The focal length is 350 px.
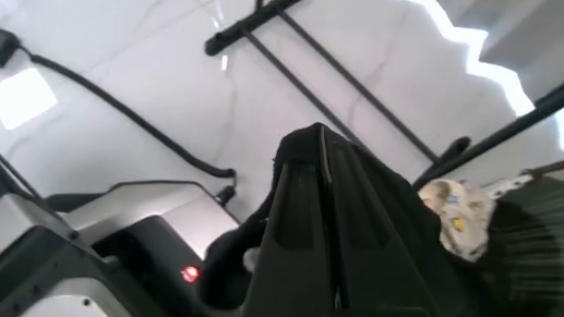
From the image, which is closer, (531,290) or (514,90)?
(531,290)

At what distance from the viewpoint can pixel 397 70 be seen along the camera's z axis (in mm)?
1135

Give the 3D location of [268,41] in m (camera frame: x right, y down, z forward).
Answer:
(-0.041, -0.371, 1.111)

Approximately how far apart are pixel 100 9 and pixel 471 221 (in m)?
1.157

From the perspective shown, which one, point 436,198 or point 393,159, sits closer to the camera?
point 436,198

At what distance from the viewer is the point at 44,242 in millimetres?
399

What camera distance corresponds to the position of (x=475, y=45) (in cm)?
118.3

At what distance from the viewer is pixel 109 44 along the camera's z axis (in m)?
1.046

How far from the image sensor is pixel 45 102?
0.965 meters

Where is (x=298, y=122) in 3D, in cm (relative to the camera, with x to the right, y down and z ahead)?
(4.9, -10.6, 103.4)

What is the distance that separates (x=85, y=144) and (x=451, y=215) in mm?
896

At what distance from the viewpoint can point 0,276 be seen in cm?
38.5

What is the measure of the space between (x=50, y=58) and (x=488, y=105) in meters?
1.350

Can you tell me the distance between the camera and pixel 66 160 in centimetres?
92.5

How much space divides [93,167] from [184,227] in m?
0.427

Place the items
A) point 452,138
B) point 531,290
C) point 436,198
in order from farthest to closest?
point 452,138 → point 531,290 → point 436,198

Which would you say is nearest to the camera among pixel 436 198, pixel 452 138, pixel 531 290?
pixel 436 198

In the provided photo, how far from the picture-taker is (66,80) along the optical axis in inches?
39.08

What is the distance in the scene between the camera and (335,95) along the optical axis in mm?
1080

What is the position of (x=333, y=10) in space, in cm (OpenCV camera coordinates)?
(17.5, -50.4, 118.1)

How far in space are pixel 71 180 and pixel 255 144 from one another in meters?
0.487

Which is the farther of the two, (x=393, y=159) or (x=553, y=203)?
(x=393, y=159)

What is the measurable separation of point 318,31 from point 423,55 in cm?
36.3
